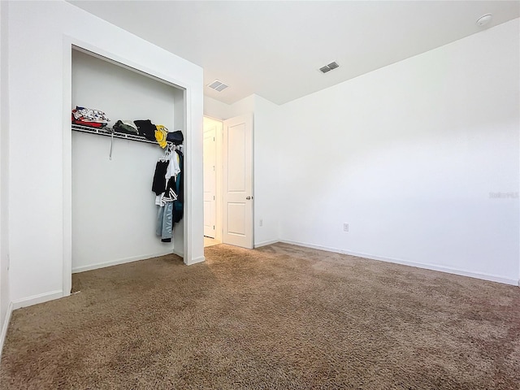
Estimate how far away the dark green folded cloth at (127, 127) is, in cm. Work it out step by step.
Edge pixels: (112, 127), (138, 130)
Physical span ≈ 31.8 cm
Apparent span = sqrt((138 - 112)^2 + (130 - 127)^2) = 26 px
Focal length ≈ 230 px
Distance = focal length * physical span / apparent span = 230 * 31.8 / 26 = 281.3 cm
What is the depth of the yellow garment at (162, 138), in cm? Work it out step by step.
Edge pixels: (162, 125), (161, 147)
Physical span ≈ 30.7 cm
Apparent span = sqrt((162 - 161)^2 + (147 - 125)^2) = 22 px
Distance = focal length * physical span / apparent span = 230 * 30.7 / 22 = 321.0 cm
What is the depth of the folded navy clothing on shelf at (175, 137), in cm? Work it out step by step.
Edge pixels: (166, 138), (183, 138)
Physical span ≈ 24.4 cm
Apparent span = 183 - 166 = 17 px
Distance = focal length * physical span / apparent span = 230 * 24.4 / 17 = 330.1 cm
